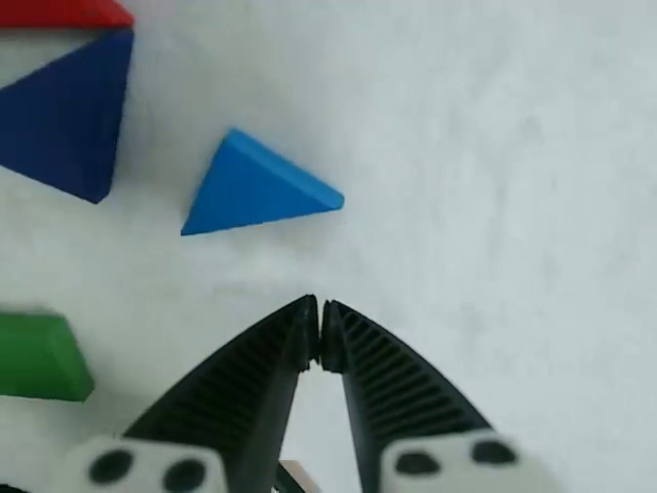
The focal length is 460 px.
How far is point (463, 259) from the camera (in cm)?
13.4
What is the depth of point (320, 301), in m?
0.150
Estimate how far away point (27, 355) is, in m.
0.165
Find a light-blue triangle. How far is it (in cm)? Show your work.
Location: (253, 195)
Endpoints: (248, 135), (263, 222)
Size in pixels = √((263 - 248)² + (222 - 135)²) = 88 px
Real size ≈ 2.4 cm
Depth = focal length · real size / size in pixels = 460 · 2.4 / 88 = 12.5 cm
